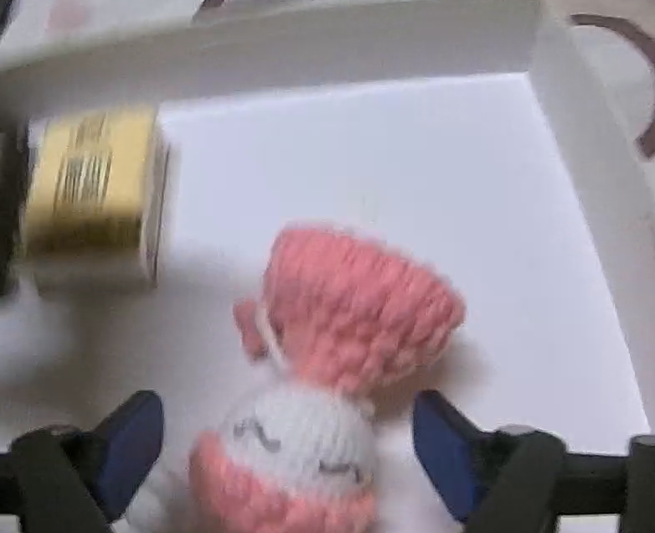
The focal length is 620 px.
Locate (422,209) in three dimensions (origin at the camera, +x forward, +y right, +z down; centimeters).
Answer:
(25.9, 4.0, -2.4)

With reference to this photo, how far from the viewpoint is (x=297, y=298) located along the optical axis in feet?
0.485

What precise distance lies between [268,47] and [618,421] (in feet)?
0.711

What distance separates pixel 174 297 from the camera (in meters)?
0.243

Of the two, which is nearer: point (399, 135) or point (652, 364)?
point (652, 364)

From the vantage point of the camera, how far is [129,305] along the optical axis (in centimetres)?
24.1

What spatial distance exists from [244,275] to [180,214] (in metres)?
0.041

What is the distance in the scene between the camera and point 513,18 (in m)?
0.267

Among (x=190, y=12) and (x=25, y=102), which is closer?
(x=25, y=102)

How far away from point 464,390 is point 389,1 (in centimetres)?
16.7

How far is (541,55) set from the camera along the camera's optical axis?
27.2cm

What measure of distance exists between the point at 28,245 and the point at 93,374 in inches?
2.25

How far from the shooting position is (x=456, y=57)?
0.933 ft

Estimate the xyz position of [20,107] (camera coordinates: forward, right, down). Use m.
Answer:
(0.268, -0.147, -0.076)

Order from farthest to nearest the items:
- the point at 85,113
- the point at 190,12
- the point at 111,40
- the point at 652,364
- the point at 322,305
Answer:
1. the point at 190,12
2. the point at 85,113
3. the point at 111,40
4. the point at 652,364
5. the point at 322,305

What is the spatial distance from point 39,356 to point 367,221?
0.146 m

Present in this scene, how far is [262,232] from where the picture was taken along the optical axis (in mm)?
255

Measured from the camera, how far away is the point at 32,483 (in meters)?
0.073

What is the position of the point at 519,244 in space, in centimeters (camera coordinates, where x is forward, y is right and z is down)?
(25.1, 8.0, -0.9)

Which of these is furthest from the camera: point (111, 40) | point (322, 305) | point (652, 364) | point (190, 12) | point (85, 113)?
point (190, 12)

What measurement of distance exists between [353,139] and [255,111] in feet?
0.160

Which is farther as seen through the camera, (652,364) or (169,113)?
(169,113)

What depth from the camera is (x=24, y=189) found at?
0.839 feet
